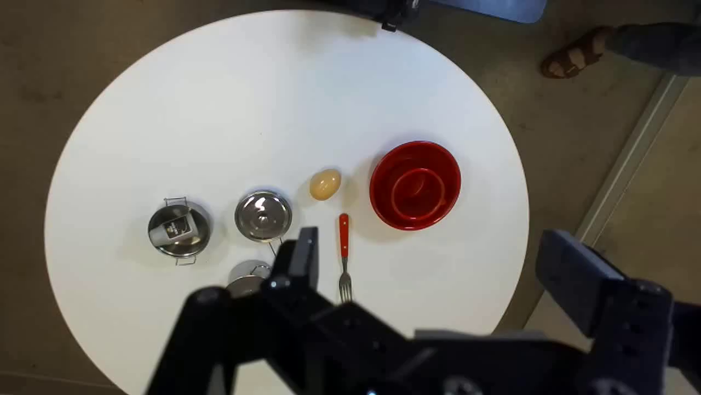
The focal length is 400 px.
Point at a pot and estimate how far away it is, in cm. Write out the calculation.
Pixel: (202, 237)
Edge pixels: (153, 215), (208, 242)
Span in the image = sqrt((208 - 153)^2 + (242 - 215)^2) = 61 px
True span ≈ 10.0 cm
Depth = focal length * true span / span in the image = 400 * 10.0 / 61 = 65.6 cm
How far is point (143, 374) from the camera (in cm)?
80.8
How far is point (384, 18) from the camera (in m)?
0.62
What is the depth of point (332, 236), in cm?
75.2
